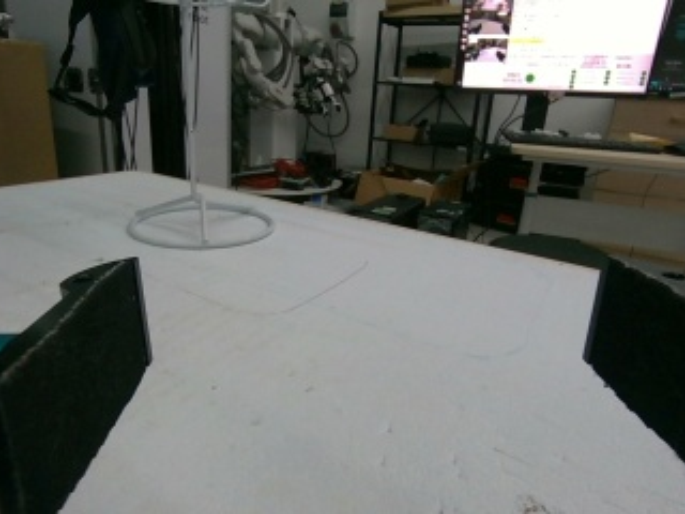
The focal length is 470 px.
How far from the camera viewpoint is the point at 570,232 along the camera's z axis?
178.2cm

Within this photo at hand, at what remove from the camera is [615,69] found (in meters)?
1.519

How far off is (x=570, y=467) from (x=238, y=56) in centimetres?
270.9

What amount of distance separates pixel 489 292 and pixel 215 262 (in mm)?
208

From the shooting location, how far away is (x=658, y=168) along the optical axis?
1246 millimetres

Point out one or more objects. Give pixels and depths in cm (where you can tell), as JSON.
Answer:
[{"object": "headset", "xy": [108, 52], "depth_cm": 36.4}, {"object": "stand", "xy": [202, 223]}]

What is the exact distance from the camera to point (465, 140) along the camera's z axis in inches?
113.46

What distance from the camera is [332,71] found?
2900 mm

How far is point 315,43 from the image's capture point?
2.881 metres

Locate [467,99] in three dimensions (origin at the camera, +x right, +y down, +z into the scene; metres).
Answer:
(0.786, -0.994, 2.978)

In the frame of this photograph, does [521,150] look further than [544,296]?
Yes

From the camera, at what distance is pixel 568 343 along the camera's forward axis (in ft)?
0.912

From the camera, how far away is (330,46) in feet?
10.089

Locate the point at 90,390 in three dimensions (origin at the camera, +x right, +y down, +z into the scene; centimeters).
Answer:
(-3.9, 2.1, 6.9)

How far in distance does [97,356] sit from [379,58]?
127.60 inches

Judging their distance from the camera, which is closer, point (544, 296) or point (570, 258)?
point (544, 296)

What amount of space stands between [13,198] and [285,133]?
2.724m

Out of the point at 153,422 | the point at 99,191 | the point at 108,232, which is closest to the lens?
the point at 153,422
